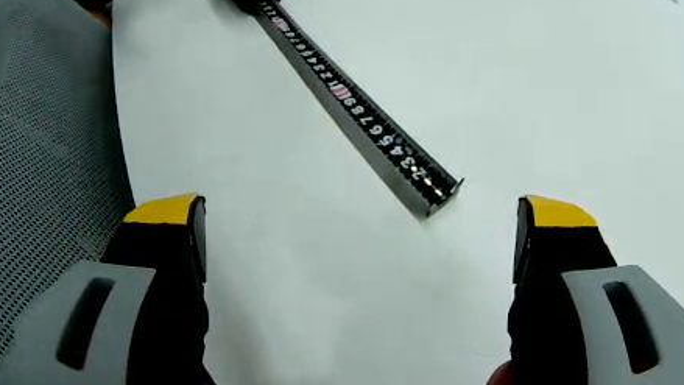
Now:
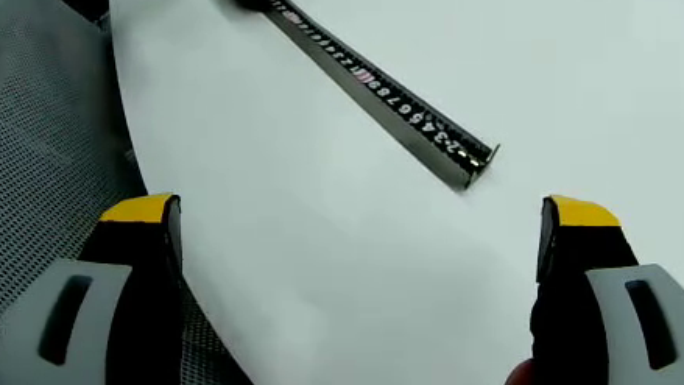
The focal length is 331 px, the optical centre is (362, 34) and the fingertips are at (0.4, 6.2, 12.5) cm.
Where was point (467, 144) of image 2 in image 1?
[432, 172]
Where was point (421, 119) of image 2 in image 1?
[391, 141]
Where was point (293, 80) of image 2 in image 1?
[276, 87]
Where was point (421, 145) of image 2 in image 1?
[387, 169]
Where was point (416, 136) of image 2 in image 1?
[383, 159]
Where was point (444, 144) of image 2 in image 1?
[410, 170]
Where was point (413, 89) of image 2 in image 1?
[387, 110]
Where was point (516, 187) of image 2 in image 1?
[478, 218]
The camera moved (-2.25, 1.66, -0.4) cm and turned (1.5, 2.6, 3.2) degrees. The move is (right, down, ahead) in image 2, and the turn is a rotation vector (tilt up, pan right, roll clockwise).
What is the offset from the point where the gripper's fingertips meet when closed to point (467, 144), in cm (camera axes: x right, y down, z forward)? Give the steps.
Match in image 1: (432, 172)
Lens distortion: small
With the camera's turn undone = (432, 172) rotated by (-1.5, -2.6, -3.2) degrees = (425, 177)
Disparity in x = 425 - 467 = -42 px
Pixels from centre = 425 - 362 = 63 px
Depth = (focal length * move right - pixels from centre * move ahead) / disparity = (331 * (-2.25) - 63 * (-0.4)) / (-42) = (-744.75 - (-25.2)) / (-42) = -719.55 / (-42) = 17.1 cm
Right of the camera: about 5.8 cm
Down from the camera: about 6.1 cm
From the fingertips = (right, down, depth) - fingertips = (5.8, 6.1, 17.1) - (0.4, 6.2, 12.5) = (5.4, -0.1, 4.6) cm
Would the fingertips close on that exact spot? no
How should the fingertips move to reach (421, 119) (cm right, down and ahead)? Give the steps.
Match in image 1: (391, 141)
Lens distortion: small
With the camera's turn undone = (391, 141) rotated by (-1.5, -2.6, -3.2) degrees = (382, 149)
Disparity in x = 382 - 421 = -39 px
Pixels from centre = 382 - 362 = 20 px
Depth = (focal length * move right - pixels from centre * move ahead) / disparity = (331 * (-2.25) - 20 * (-0.4)) / (-39) = (-744.75 - (-8)) / (-39) = -736.75 / (-39) = 18.9 cm
Right of the camera: about 3.5 cm
Down from the camera: about 5.0 cm
From the fingertips = (right, down, depth) - fingertips = (3.5, 5.0, 18.9) - (0.4, 6.2, 12.5) = (3.1, -1.2, 6.4) cm
Would the fingertips close on that exact spot? no
